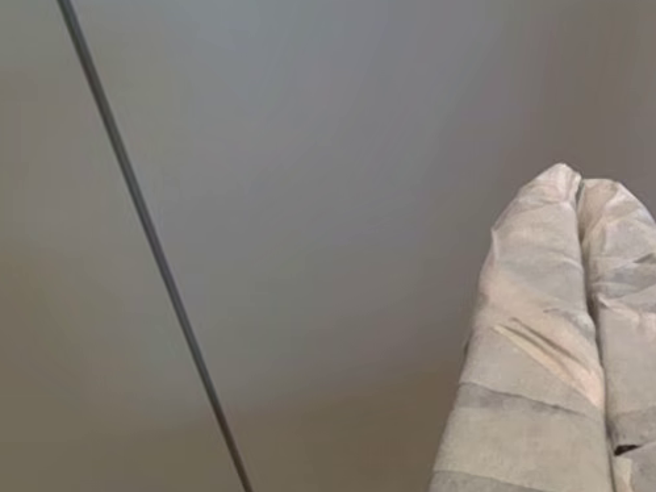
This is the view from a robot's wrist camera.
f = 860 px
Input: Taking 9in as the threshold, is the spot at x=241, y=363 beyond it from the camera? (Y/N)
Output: Y.
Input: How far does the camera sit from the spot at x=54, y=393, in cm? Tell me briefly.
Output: The camera is separated from the spot at x=54, y=393 by 46.8cm.
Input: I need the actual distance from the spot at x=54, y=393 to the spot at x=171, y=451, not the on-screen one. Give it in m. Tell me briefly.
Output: The spot at x=54, y=393 and the spot at x=171, y=451 sit about 0.085m from each other.
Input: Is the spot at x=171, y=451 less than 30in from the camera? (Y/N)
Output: Y.
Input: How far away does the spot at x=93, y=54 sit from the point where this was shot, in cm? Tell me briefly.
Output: The spot at x=93, y=54 lies at roughly 36.0cm from the camera.
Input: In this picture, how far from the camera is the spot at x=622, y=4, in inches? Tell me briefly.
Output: In this image, the depth of the spot at x=622, y=4 is roughly 16.1in.
